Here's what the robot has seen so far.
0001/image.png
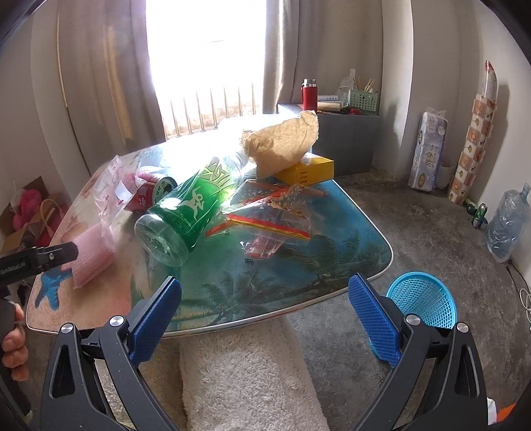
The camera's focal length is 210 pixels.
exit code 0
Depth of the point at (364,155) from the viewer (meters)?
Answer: ~1.21 meters
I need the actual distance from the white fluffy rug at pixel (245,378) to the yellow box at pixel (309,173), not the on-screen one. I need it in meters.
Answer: ~0.24 meters
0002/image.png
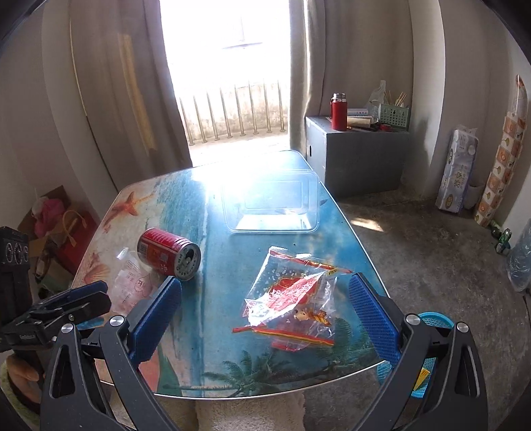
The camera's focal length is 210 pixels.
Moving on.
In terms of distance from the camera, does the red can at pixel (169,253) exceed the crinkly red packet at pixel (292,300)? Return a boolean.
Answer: True
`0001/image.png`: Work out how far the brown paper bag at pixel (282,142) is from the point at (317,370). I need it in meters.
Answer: ~0.65 meters
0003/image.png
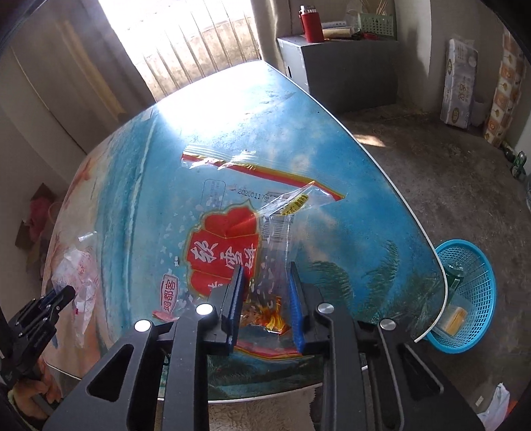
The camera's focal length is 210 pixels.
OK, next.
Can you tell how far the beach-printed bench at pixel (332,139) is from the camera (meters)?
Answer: ~0.21 meters
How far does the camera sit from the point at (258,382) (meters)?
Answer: ~0.11 meters
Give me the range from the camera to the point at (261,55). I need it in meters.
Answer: ~1.03 meters
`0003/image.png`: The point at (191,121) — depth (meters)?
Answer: ~0.32 meters
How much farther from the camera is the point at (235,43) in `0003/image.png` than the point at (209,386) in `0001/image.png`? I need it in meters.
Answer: 1.54 meters
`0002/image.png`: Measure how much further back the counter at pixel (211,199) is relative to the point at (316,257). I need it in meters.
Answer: ~0.16 meters
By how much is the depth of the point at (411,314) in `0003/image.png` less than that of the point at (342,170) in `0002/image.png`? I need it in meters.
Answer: 0.97 meters
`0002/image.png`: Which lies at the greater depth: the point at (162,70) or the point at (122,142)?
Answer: The point at (122,142)
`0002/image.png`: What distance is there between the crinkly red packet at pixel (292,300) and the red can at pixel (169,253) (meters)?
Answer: ~0.19 meters
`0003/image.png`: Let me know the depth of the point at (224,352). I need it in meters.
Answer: ~0.07 meters
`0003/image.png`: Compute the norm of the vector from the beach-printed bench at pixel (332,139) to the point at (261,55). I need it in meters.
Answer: ~1.24 meters
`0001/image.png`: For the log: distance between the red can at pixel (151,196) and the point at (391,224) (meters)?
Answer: ~1.06 meters
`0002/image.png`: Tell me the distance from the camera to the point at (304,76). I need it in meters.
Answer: ~1.05 meters
